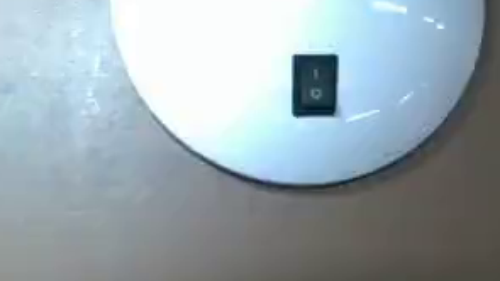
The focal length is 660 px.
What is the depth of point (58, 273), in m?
0.237
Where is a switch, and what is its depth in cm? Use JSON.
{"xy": [314, 85], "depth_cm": 22.0}
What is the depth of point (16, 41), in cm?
23.9
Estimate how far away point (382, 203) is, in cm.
25.2
